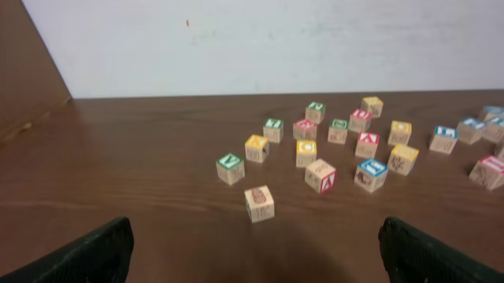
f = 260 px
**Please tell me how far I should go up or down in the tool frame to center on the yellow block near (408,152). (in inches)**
4.0 in down.

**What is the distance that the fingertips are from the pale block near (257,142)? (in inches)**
~12.4 in.

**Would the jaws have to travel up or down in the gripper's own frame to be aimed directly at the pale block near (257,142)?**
Down.

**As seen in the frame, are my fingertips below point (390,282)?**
No.

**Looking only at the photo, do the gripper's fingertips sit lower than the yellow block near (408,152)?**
Yes.

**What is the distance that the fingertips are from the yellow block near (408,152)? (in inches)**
~13.8 in.

